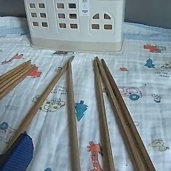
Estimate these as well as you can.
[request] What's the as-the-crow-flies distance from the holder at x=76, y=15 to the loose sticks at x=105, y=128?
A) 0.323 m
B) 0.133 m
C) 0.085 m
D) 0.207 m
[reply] D)
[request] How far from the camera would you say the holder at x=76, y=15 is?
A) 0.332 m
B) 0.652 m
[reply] A)
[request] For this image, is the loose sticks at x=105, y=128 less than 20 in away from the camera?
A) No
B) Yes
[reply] B)
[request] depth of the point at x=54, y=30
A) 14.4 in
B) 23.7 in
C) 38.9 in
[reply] A)
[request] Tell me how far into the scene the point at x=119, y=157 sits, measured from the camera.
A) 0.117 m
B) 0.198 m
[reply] B)
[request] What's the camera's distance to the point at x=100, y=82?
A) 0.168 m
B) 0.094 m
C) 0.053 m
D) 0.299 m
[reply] D)
